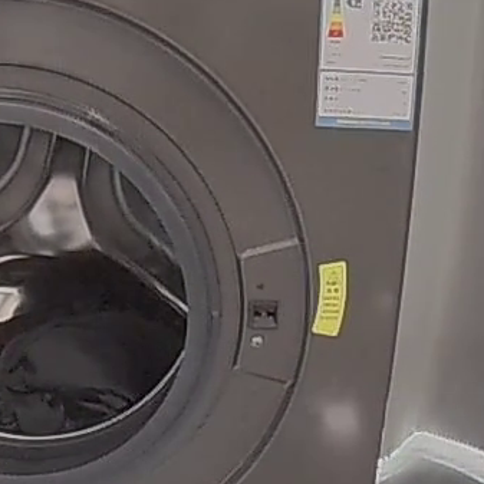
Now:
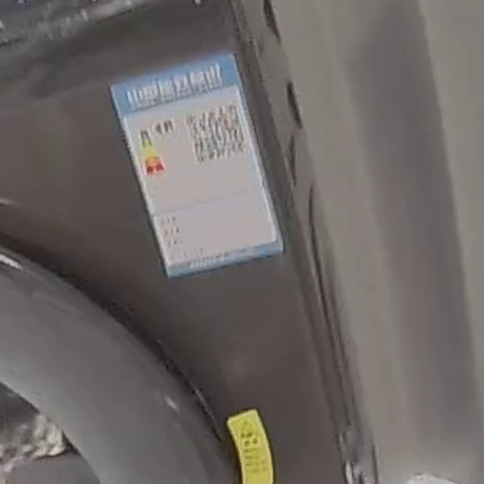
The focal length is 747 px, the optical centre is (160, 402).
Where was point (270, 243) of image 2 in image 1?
[404, 122]
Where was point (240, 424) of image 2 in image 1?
[329, 272]
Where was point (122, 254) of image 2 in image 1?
[279, 96]
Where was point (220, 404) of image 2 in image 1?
[317, 250]
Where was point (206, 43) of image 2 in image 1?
out of view
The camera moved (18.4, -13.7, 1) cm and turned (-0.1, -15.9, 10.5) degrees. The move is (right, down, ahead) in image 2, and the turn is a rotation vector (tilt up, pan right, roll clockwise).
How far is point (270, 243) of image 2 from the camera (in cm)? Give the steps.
In image 1: (404, 122)
Lens distortion: too large to triangulate
Depth ≈ 39.3 cm
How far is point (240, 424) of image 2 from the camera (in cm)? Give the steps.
In image 1: (329, 272)
Lens distortion: small
Without the rotation = (329, 272) rotated by (0.1, 15.9, -10.5) degrees = (536, 205)
Disparity in x = 536 - 240 = 296 px
Pixels from centre = 536 - 160 = 376 px
Depth = (focal length * move right - pixels from centre * move ahead) / disparity = (747 * 18.4 - 376 * 1) / 296 = (13744.8 - 376) / 296 = 13368.8 / 296 = 45.2 cm
